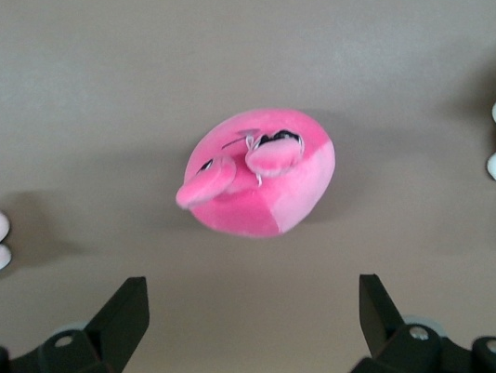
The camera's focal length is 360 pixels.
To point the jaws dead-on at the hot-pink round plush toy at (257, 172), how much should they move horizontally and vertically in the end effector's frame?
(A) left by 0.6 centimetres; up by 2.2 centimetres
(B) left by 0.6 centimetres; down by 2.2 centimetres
A

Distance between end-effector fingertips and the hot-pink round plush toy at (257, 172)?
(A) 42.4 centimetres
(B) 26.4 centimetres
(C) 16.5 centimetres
C

